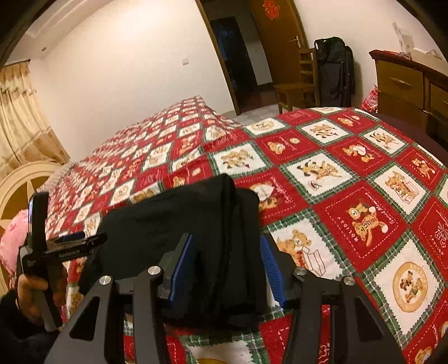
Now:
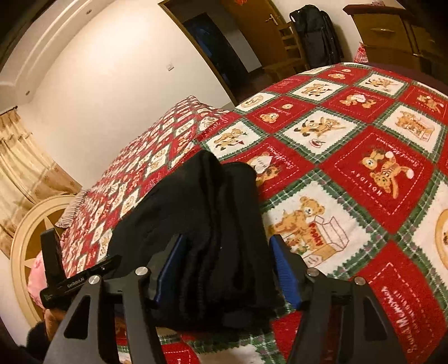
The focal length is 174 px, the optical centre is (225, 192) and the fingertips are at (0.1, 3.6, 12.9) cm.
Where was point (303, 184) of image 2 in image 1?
[297, 219]
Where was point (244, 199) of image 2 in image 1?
[250, 224]
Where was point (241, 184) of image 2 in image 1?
[249, 209]
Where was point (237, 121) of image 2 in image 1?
[246, 143]
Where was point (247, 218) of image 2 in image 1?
[251, 240]
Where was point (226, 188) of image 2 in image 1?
[236, 211]
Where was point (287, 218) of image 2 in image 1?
[280, 244]
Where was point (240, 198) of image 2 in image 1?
[246, 222]
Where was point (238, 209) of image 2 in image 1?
[244, 231]
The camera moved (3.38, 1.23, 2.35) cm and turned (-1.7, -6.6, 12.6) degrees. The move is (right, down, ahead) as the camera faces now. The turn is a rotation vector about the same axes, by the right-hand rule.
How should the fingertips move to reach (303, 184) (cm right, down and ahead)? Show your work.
In image 1: (297, 219)
Lens distortion: small
Corrected for the turn = (297, 219) rotated by (1.7, 6.6, -12.6) degrees = (325, 196)
Disparity in x = 325 - 303 = 22 px
Pixels from centre = 325 - 225 = 100 px
Depth = (focal length × move right - pixels from centre × move ahead) / disparity = (174 × 3.38 - 100 × 2.35) / 22 = (588.12 - 235) / 22 = 353.12 / 22 = 16.1 cm
Right of the camera ≈ 7.8 cm
Down from the camera ≈ -0.8 cm
Offset = (right, down, depth) - fingertips = (7.8, -0.8, 16.1) - (0.1, 3.6, 12.9) = (7.7, -4.4, 3.2) cm
Would the fingertips close on that exact spot? no
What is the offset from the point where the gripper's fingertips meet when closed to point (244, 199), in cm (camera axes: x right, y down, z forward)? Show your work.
In image 1: (250, 224)
Lens distortion: small
Corrected for the turn = (250, 224) rotated by (1.7, 6.6, -12.6) degrees = (277, 211)
Disparity in x = 277 - 244 = 33 px
Pixels from centre = 277 - 225 = 52 px
Depth = (focal length × move right - pixels from centre × move ahead) / disparity = (174 × 3.38 - 52 × 2.35) / 33 = (588.12 - 122.2) / 33 = 465.92 / 33 = 14.1 cm
Right of the camera = (x - centre x) × depth / focal length = (244 - 225) × 14.1 / 174 = 1.5 cm
Down from the camera = (y - centre y) × depth / focal length = (199 - 192) × 14.1 / 174 = 0.6 cm
Offset = (right, down, depth) - fingertips = (1.5, 0.6, 14.1) - (0.1, 3.6, 12.9) = (1.4, -3.0, 1.2) cm
Would the fingertips close on that exact spot? no
